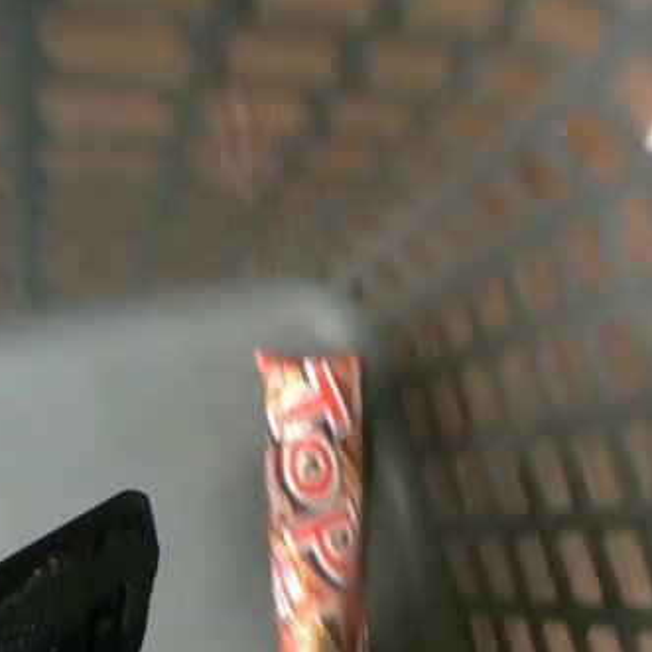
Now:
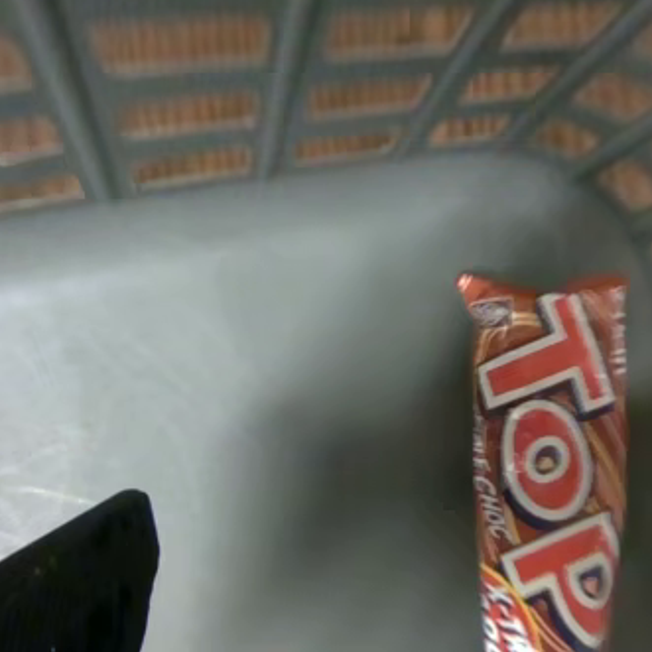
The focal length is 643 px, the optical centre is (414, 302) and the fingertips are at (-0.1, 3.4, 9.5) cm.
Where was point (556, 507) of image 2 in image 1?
[317, 495]
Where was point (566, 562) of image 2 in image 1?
[322, 527]
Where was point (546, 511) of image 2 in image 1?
[311, 497]
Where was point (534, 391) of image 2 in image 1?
[303, 422]
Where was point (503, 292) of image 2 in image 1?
[280, 359]
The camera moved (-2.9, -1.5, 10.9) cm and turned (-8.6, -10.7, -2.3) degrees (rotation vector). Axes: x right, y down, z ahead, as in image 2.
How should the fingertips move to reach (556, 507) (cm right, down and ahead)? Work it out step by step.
Match in image 1: (317, 495)
Lens distortion: small
Without the rotation = (317, 495) rotated by (8.6, 10.7, 2.3) degrees = (434, 390)
Parallax in x = 434 - 556 = -122 px
Pixels from centre = 434 - 414 = 20 px
Depth = (focal length × move right - pixels from centre × move ahead) / parallax = (643 × (-2.9) - 20 × 10.9) / (-122) = (-1864.7 - 218) / (-122) = -2082.7 / (-122) = 17.1 cm
Right of the camera = (x - centre x) × depth / focal length = (556 - 414) × 17.1 / 643 = 3.8 cm
Down from the camera = (y - centre y) × depth / focal length = (507 - 302) × 17.1 / 643 = 5.5 cm
From the fingertips = (right, down, depth) - fingertips = (3.8, 5.5, 17.1) - (-0.1, 3.4, 9.5) = (3.9, 2.1, 7.6) cm
Between the fingers? no
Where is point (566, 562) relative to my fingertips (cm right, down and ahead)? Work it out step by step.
Match in image 1: (322, 527)
Lens distortion: small
Without the rotation = (322, 527) rotated by (8.6, 10.7, 2.3) degrees = (438, 420)
Parallax in y = 420 - 562 = -142 px
Pixels from centre = 420 - 302 = 118 px
Depth = (focal length × move down - pixels from centre × move ahead) / parallax = (643 × (-1.5) - 118 × 10.9) / (-142) = (-964.5 - 1286.2) / (-142) = -2250.7 / (-142) = 15.8 cm
Right of the camera = (x - centre x) × depth / focal length = (566 - 414) × 15.8 / 643 = 3.7 cm
Down from the camera = (y - centre y) × depth / focal length = (562 - 302) × 15.8 / 643 = 6.4 cm
From the fingertips = (right, down, depth) - fingertips = (3.7, 6.4, 15.8) - (-0.1, 3.4, 9.5) = (3.8, 3.0, 6.3) cm
Between the fingers? no
